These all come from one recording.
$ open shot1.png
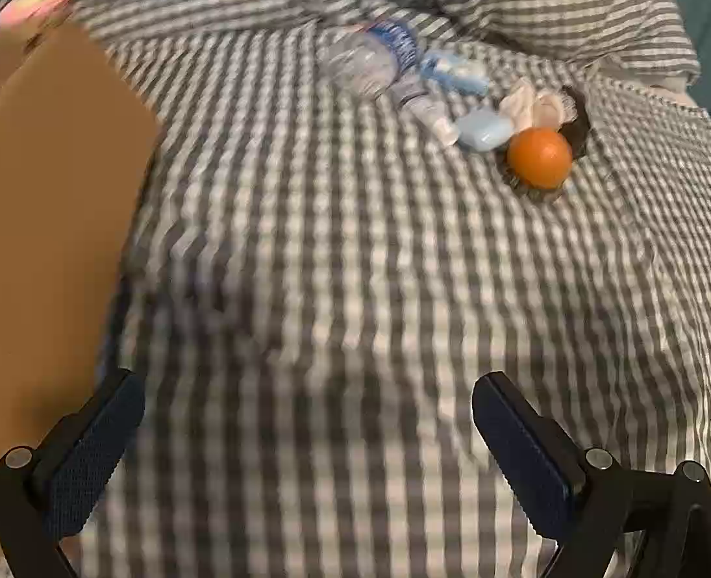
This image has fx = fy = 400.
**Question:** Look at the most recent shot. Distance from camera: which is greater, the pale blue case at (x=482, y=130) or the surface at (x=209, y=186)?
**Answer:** the pale blue case at (x=482, y=130)

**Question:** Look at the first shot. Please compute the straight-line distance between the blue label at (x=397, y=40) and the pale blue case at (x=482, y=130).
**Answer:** around 111 millimetres

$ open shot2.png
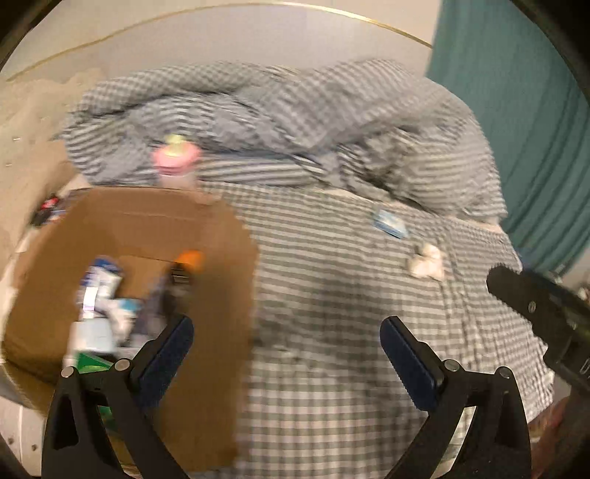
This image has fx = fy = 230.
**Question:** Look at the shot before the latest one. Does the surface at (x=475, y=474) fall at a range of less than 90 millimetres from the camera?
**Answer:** no

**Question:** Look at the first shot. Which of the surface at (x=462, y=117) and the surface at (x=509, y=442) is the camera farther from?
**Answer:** the surface at (x=462, y=117)

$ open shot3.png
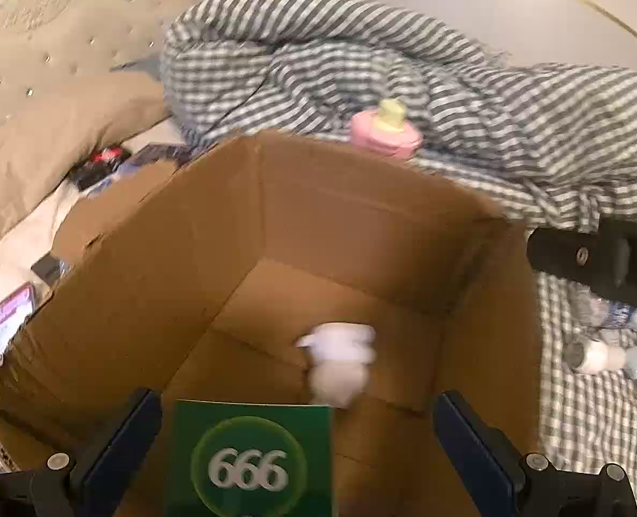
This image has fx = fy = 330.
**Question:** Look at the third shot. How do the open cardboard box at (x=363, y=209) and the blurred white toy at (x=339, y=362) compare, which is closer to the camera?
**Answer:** the blurred white toy

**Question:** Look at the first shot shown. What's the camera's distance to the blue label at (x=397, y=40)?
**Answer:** around 305 millimetres

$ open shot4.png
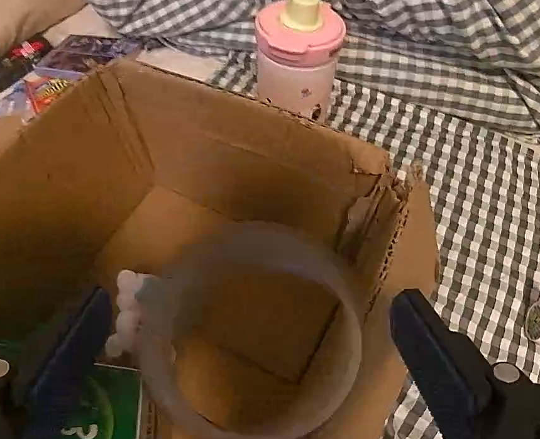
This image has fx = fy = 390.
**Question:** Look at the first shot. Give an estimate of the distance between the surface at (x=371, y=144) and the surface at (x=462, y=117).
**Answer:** around 91 millimetres

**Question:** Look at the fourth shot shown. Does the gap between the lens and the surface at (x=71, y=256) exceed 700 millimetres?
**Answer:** no

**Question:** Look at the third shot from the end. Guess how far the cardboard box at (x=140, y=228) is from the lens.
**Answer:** around 279 millimetres

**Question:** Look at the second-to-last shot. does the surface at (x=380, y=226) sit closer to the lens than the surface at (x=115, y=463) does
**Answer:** no

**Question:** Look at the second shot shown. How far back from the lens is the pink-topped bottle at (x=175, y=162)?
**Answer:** around 323 millimetres

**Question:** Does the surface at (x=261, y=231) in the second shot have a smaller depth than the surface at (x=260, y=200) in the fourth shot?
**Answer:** no

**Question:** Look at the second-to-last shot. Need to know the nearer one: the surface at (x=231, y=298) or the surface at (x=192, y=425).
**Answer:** the surface at (x=192, y=425)

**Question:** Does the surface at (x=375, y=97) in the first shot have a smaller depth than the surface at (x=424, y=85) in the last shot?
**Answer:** yes

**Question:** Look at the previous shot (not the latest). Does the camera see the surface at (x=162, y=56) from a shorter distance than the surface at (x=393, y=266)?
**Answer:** no

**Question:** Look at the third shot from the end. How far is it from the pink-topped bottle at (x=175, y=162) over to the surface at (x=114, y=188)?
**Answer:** around 125 millimetres

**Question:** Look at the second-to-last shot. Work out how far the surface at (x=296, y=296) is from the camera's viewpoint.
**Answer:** around 316 millimetres

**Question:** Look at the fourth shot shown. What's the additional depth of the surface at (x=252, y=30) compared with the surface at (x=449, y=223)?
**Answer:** around 93 millimetres

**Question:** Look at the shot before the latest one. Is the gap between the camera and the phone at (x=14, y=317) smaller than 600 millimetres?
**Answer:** yes

